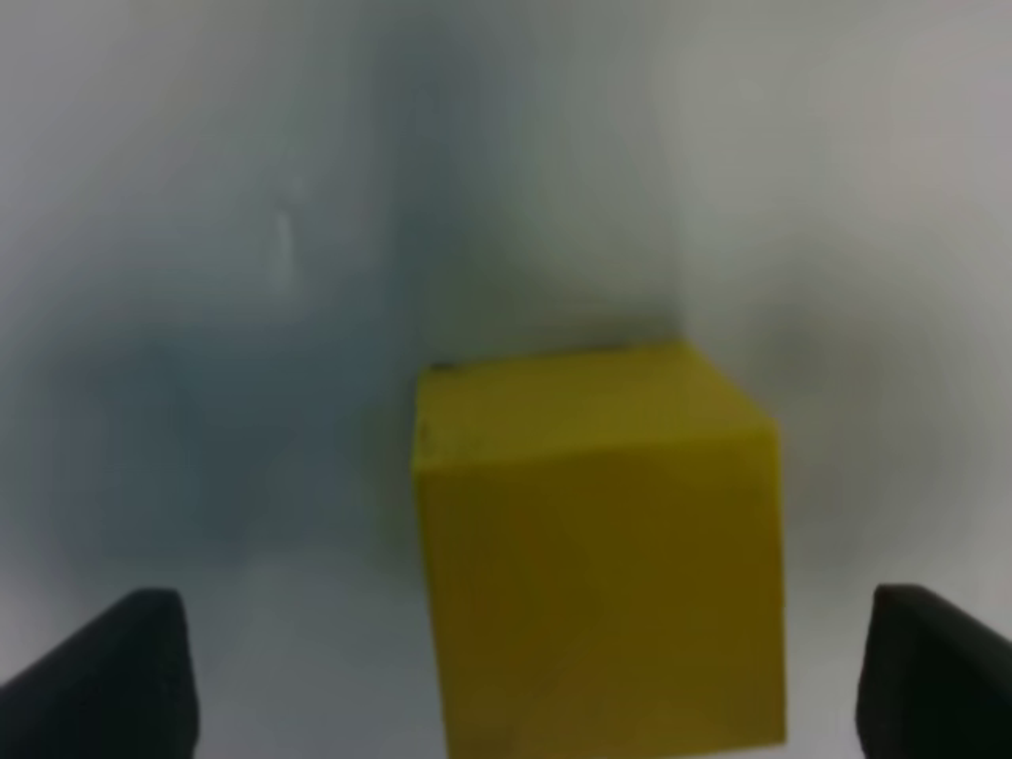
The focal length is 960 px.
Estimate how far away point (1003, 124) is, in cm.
15.5
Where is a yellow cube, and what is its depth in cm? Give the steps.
Location: (601, 546)
Edge pixels: (426, 572), (782, 539)
Span in the image = √((782 − 426)² + (572 − 539)²) = 358 px
True span ≈ 4.5 cm
Distance = focal length × true span / span in the image = 960 × 4.5 / 358 = 12.1 cm
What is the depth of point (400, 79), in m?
0.149
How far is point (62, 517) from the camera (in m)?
0.163
